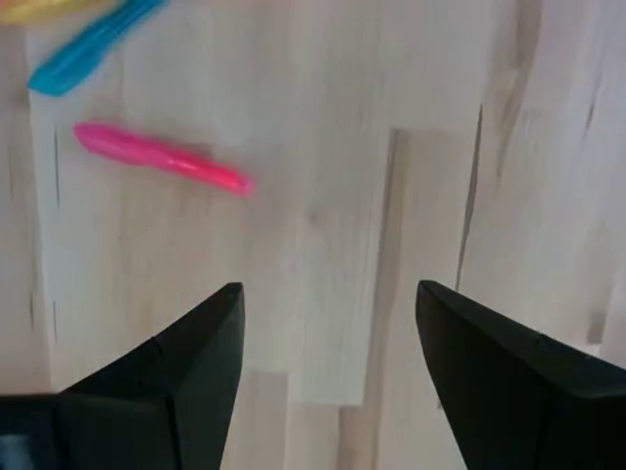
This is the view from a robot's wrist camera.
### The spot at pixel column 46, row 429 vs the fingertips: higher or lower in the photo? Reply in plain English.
In the photo, the spot at pixel column 46, row 429 appears lower than the fingertips.

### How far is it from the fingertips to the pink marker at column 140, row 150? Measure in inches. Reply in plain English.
Right now, the pink marker at column 140, row 150 is 5.6 inches from the gripper tips.

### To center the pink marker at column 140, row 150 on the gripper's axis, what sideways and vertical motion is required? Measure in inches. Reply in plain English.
In the end effector's frame, pointing the fingers straight at the pink marker at column 140, row 150 calls for a shift of 3.5 inches left and 0.8 inches up.

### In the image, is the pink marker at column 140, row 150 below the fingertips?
No.

